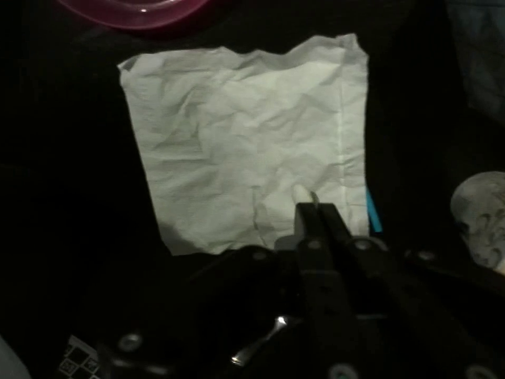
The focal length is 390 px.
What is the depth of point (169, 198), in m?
0.376
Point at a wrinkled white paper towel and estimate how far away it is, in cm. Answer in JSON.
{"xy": [248, 119], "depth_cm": 33.1}
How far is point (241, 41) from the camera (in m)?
0.308
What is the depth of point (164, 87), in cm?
32.4
